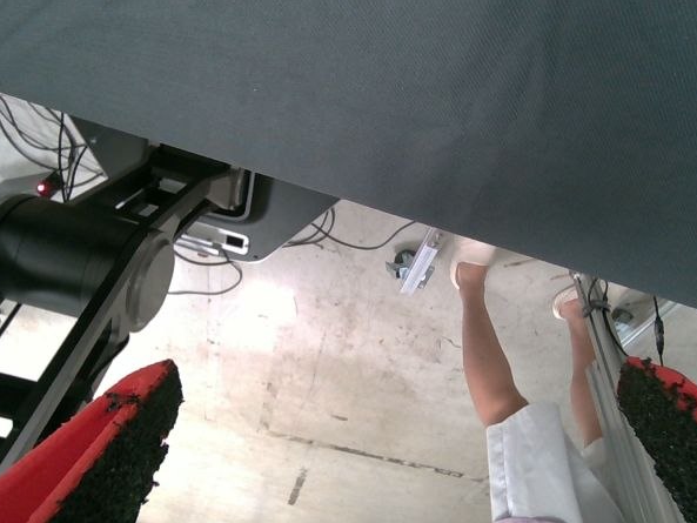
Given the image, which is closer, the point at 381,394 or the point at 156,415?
the point at 156,415

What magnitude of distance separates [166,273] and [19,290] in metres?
0.150

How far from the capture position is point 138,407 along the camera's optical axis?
78mm

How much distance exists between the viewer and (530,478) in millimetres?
750

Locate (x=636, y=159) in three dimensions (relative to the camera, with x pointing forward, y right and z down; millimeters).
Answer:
(188, 122, -43)

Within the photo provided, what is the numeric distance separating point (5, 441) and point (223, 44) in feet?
1.215

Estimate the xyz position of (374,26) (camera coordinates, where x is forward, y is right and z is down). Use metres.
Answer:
(0.170, 0.010, -0.088)

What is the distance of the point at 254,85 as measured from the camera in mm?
191

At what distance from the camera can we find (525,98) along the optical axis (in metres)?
0.179

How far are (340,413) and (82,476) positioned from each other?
2.145m

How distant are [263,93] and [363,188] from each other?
6.1 cm

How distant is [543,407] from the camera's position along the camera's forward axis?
0.828m

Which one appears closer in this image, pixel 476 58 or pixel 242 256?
pixel 476 58

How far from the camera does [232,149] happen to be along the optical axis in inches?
8.38

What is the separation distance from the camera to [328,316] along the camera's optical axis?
5.470 feet

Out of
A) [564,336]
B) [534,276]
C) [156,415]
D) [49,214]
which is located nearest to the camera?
[156,415]

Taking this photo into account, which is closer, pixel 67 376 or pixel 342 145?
pixel 342 145

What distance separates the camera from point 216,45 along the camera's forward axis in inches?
7.16

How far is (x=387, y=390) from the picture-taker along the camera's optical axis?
1926 millimetres

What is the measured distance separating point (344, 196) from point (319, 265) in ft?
4.237

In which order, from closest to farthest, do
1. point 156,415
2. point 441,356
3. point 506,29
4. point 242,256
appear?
point 156,415, point 506,29, point 242,256, point 441,356

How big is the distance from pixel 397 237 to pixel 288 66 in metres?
1.213

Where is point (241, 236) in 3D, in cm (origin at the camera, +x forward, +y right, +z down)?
(101.9, -23.8, -5.4)
